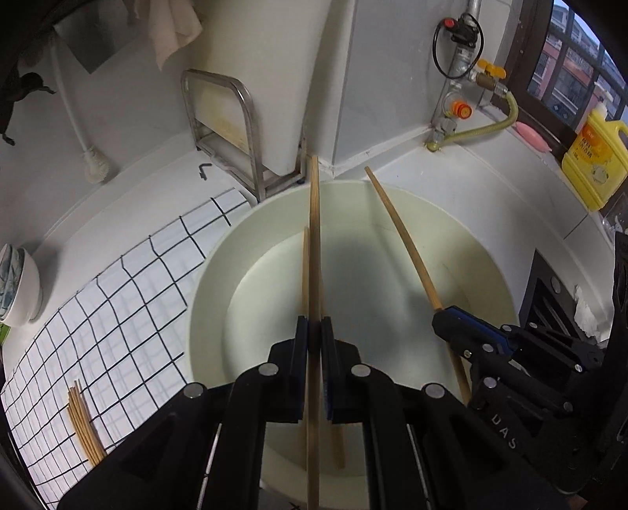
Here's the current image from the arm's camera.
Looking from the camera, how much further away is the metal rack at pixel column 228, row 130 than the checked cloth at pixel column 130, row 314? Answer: Around 1.8 inches.
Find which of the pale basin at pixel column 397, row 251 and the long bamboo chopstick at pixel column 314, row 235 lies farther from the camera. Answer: The pale basin.
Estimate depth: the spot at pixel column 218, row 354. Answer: Around 7.2 inches.
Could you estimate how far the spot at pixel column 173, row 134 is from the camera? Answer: Around 13.2 inches.
